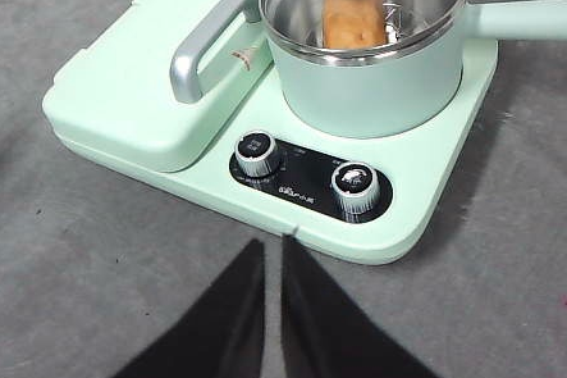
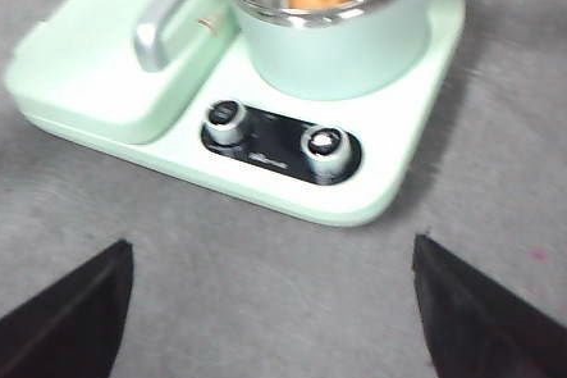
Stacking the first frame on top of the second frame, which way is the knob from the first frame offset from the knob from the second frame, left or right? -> Right.
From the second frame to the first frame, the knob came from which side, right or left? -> Left.
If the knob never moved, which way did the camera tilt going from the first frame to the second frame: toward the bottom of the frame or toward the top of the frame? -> Toward the bottom of the frame.
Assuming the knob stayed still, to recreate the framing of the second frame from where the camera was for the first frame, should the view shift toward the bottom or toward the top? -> Toward the bottom.
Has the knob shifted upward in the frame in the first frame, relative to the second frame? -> No.
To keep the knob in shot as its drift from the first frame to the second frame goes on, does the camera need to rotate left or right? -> Left.
